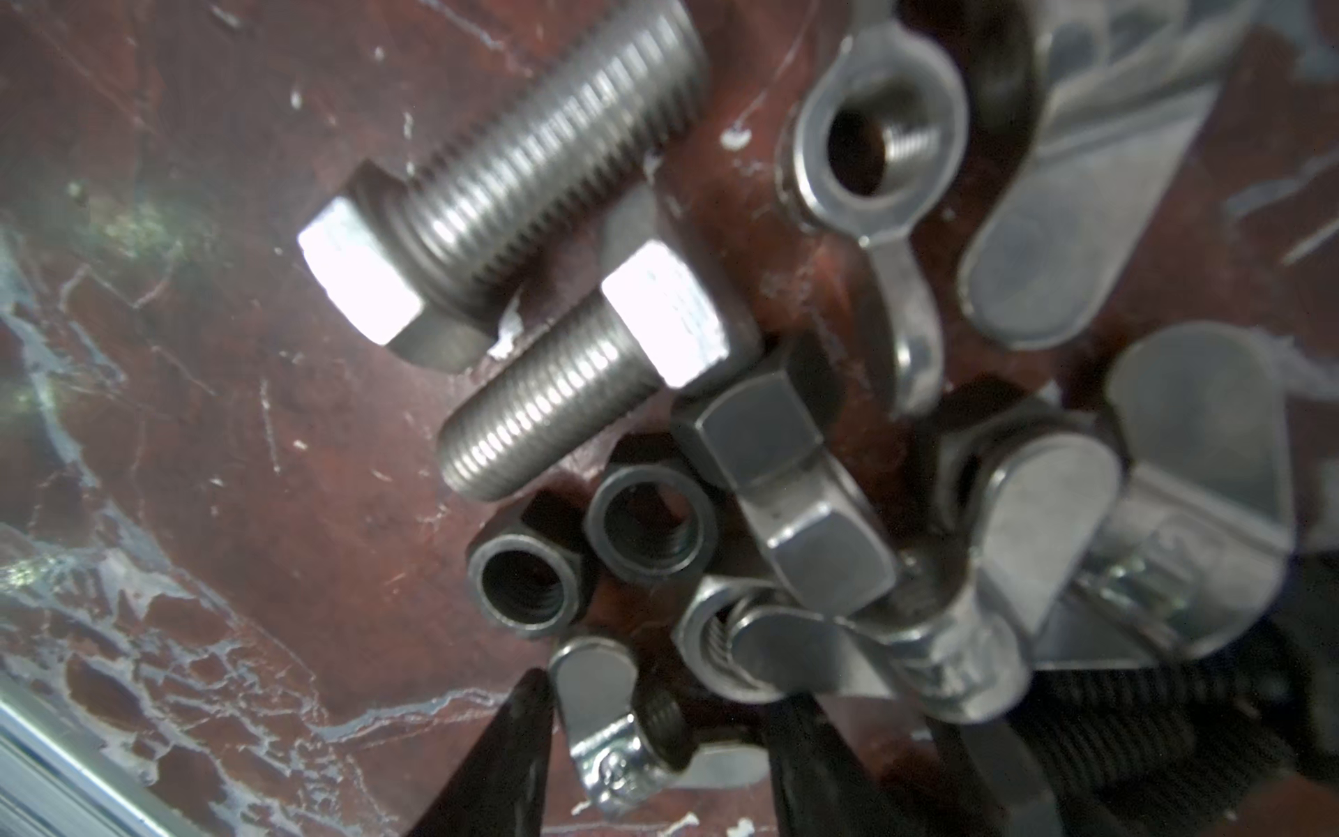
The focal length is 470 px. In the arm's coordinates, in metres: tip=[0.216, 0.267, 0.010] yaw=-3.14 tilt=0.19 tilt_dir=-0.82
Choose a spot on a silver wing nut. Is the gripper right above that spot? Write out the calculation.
Silver wing nut: pixel (614, 732)
Spot straight below the gripper: (657, 689)
Offset right in the picture: about -0.006 m
Offset up in the picture: about 0.002 m
Picture right, in the arm's axes = (cos(yaw), sin(yaw)) = (cos(-3.14), sin(-3.14)) = (-1.000, -0.002)
Picture up, in the arm's axes = (-sin(yaw), cos(yaw)) = (0.002, -1.000)
Move = offset right * picture right + offset up * picture up = -0.006 * (-1.000, -0.002) + 0.002 * (0.002, -1.000) = (0.006, -0.002) m
New position = tip + move = (0.216, 0.267) + (0.006, -0.002) = (0.222, 0.265) m
Distance to move = sqrt(0.006^2 + (-0.002)^2) = 0.006 m
Lined up (within 0.02 m)? 0.006 < 0.02, so yes
